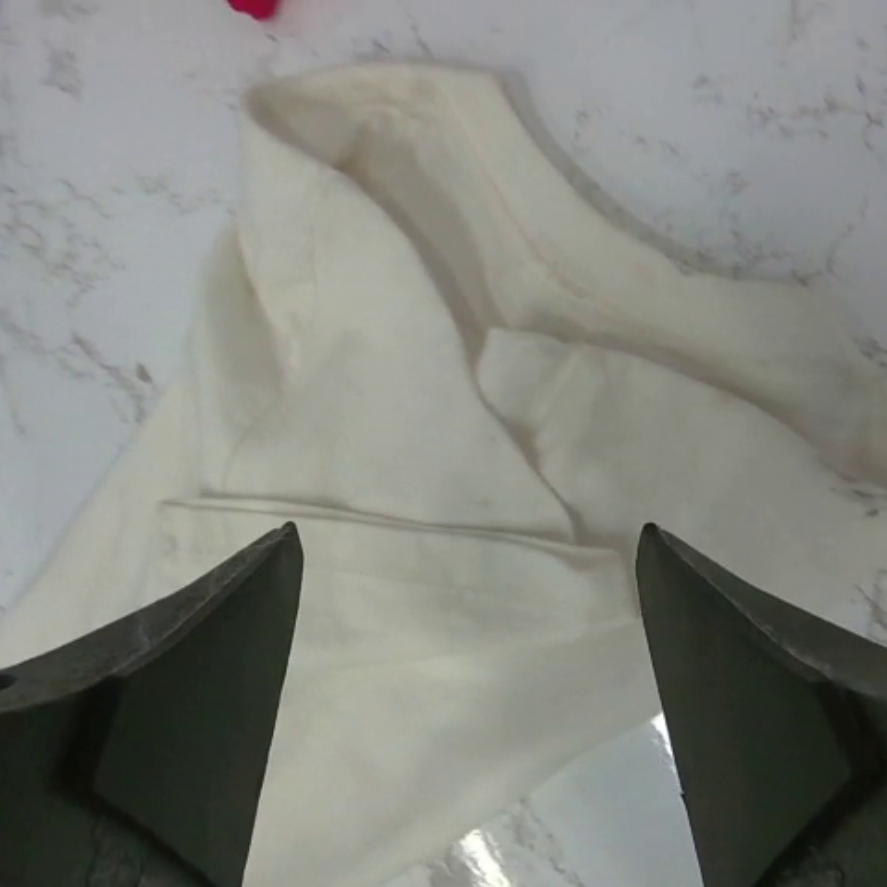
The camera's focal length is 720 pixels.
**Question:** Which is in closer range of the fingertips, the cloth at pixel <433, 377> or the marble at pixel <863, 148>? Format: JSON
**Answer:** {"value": "cloth"}

